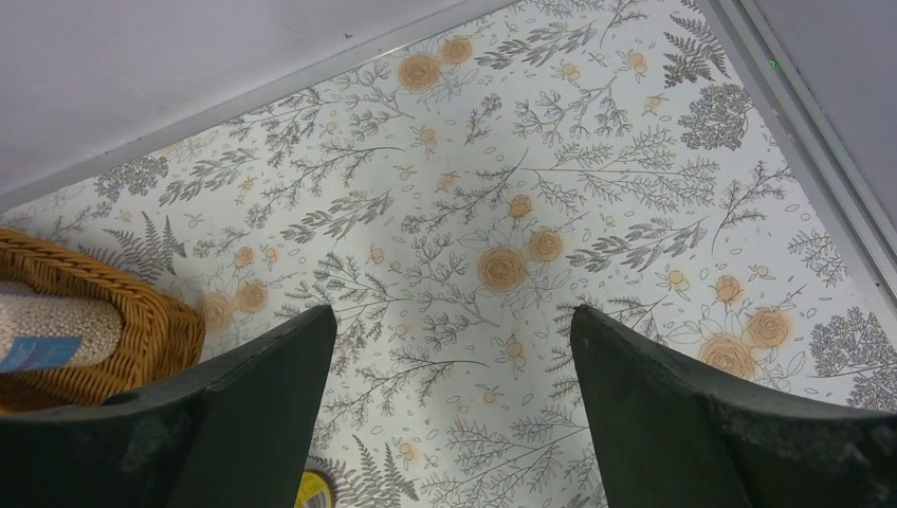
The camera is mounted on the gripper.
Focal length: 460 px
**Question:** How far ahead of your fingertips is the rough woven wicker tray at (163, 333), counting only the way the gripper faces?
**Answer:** roughly 96 millimeters

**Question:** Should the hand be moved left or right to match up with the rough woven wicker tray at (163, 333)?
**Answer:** left

